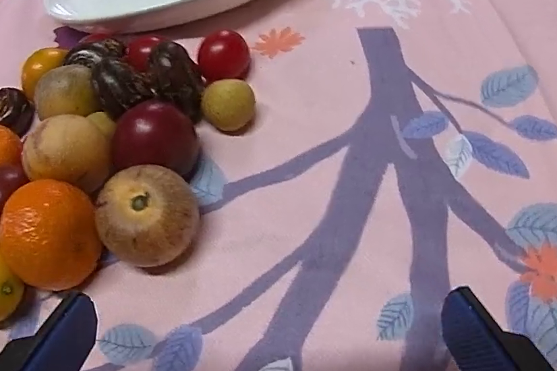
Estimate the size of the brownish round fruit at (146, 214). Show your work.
Physical size ≈ 4.2 cm
Opposite edges: (110, 178), (184, 252)
Size in pixels = sqrt((184 - 110)^2 + (252 - 178)^2) = 105 px
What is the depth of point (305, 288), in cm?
15.3
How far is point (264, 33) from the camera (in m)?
0.262
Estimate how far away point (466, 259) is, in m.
0.147
